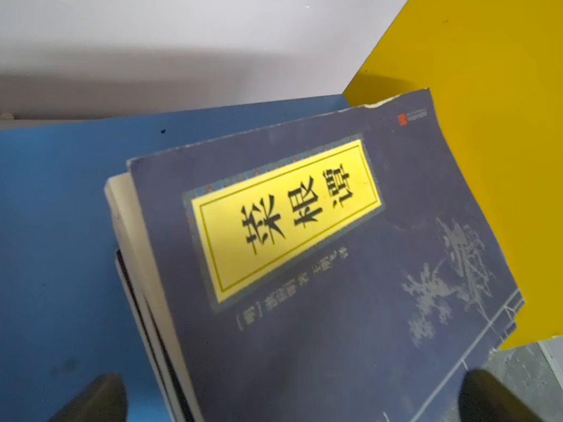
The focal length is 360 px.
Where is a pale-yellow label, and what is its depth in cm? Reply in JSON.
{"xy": [269, 216], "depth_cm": 12.6}
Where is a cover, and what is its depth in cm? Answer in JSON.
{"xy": [341, 293], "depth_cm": 13.6}
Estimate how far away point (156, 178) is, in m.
0.106
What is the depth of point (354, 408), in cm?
12.5
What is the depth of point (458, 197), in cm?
19.6
